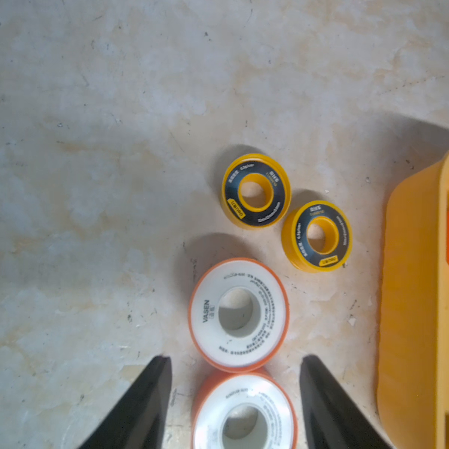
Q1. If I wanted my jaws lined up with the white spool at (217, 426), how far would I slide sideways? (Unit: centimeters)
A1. left: 1.6 centimeters

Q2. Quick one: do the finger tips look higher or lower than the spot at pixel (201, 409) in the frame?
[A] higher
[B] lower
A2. A

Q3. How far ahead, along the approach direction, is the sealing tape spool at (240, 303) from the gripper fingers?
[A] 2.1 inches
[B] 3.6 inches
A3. B

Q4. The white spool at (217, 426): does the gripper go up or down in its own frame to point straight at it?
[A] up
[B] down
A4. B

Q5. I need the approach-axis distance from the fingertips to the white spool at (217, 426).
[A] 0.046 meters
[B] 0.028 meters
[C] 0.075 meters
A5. B

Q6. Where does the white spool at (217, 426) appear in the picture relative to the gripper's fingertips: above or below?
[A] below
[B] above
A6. A

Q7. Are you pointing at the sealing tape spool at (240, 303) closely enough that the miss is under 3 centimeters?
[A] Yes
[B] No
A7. B

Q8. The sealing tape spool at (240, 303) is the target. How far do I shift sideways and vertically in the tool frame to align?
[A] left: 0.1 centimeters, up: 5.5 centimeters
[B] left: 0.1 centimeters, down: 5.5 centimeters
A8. B

